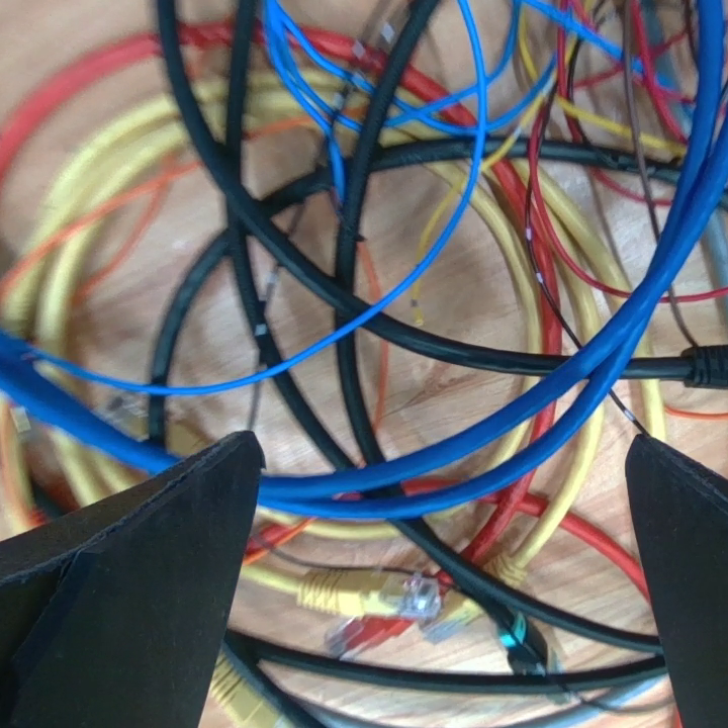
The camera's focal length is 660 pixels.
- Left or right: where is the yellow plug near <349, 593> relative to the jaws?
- left
